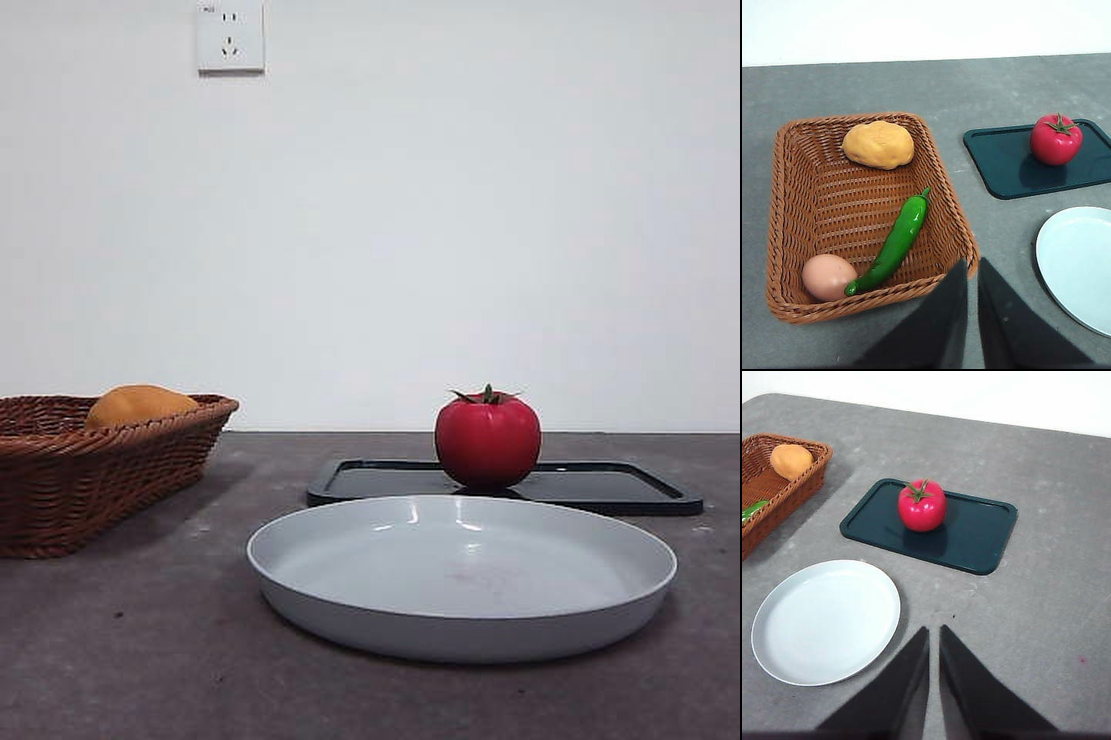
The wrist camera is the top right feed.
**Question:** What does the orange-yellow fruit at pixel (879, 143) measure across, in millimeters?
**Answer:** 63 millimeters

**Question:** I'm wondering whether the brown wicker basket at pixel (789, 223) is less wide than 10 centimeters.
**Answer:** no

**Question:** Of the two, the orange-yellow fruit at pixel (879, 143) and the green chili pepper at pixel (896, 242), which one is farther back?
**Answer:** the orange-yellow fruit

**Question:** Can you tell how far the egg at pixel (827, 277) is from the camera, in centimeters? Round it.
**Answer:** 34 centimeters

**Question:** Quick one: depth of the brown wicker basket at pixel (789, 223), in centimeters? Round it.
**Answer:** 37 centimeters

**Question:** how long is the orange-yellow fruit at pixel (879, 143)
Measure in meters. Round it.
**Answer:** 0.09 meters

